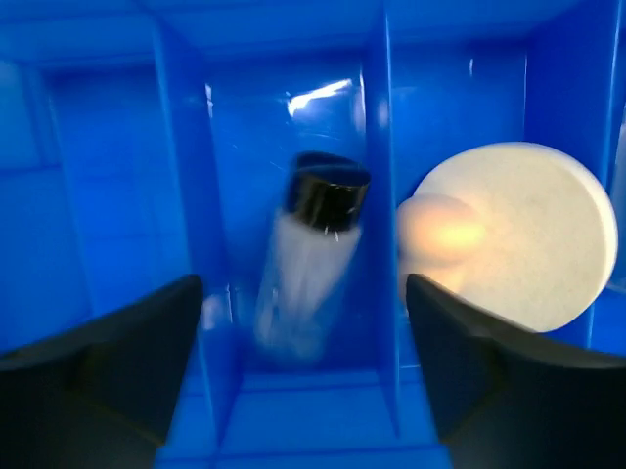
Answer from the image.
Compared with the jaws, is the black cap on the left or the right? Right.
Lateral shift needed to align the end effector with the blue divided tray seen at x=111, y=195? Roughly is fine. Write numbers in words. Left ten centimetres.
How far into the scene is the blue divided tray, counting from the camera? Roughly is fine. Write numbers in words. Twenty centimetres.
